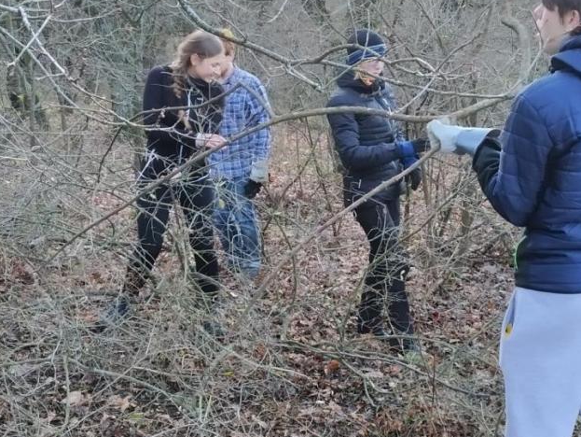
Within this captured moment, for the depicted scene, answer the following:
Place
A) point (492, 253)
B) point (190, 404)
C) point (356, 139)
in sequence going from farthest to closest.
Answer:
point (492, 253) → point (356, 139) → point (190, 404)

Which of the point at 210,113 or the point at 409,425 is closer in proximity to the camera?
the point at 409,425

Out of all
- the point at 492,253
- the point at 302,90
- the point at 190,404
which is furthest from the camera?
the point at 302,90

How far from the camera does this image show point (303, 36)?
8201mm

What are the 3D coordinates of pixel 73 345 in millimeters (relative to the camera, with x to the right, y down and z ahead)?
(-1047, 616, 3881)

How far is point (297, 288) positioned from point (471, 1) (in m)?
3.85

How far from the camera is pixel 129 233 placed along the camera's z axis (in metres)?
4.67

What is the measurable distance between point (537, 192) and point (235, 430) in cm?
192

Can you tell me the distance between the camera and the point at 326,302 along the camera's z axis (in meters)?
4.45

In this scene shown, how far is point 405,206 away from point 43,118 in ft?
17.4

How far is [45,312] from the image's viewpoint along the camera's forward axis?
13.3ft

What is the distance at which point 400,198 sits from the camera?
4.71 metres

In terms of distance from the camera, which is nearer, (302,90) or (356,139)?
(356,139)

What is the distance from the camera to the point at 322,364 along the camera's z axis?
4232mm

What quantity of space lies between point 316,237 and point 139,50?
6.51m

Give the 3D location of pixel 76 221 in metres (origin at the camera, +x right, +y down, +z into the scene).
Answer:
(-1.21, 0.02, 4.60)

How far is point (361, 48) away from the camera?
12.3 ft

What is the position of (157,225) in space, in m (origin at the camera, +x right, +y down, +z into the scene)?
(-0.72, 0.04, 4.34)

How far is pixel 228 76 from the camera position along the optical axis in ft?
14.4

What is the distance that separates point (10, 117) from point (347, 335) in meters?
4.08

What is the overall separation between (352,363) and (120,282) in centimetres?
142

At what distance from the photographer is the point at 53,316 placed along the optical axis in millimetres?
4043
